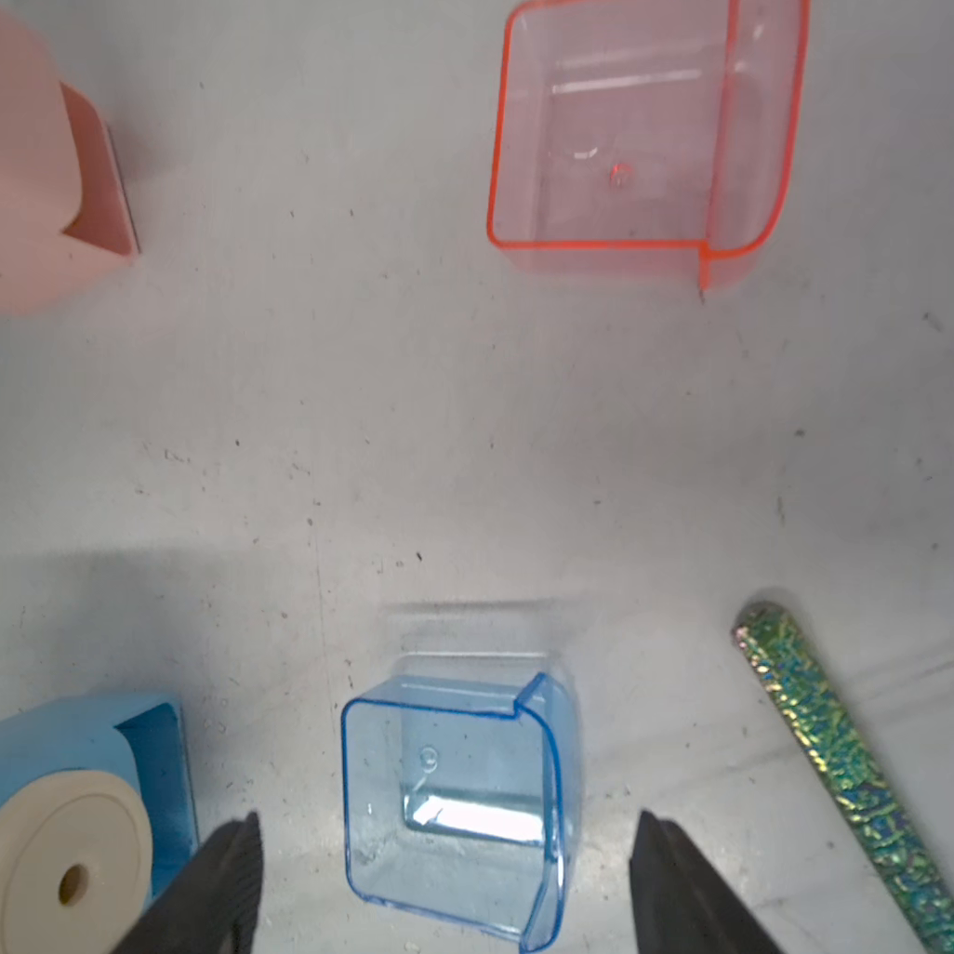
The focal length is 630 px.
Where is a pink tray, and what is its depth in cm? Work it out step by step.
Location: (650, 82)
Edges: (500, 94), (795, 124)
Size in pixels = sqrt((795 - 500)^2 + (124 - 94)^2) = 297 px
True size: about 7.6 cm
Depth = focal length * true size / size in pixels = 630 * 7.6 / 297 = 16.1 cm
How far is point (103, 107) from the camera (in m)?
0.21
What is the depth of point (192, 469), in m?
0.21
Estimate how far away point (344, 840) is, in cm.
19.6
